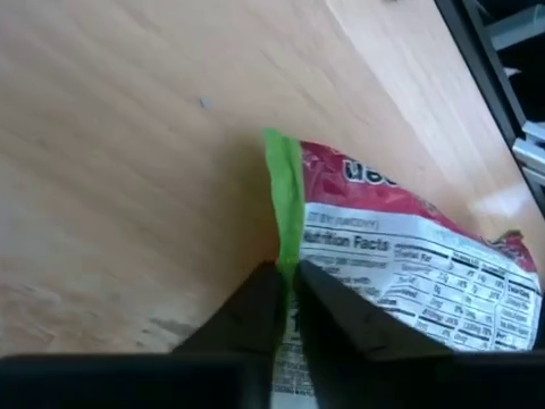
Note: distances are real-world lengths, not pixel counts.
* **spatial distance the spot at pixel <219, 320> to the spot at pixel <0, 96>:** 6 cm
* **dist the spot at pixel <371, 234> to the spot at pixel <59, 215>:** 9 cm
* **which nearer the spot at pixel <371, 234> or the spot at pixel <0, 96>:** the spot at pixel <0, 96>
* **Euclidean the spot at pixel <337, 257>–the spot at pixel <68, 123>:** 8 cm
* **the spot at pixel <219, 320> z-depth:** 7 cm
* **lens-to-spot at pixel <337, 257> distance:** 11 cm
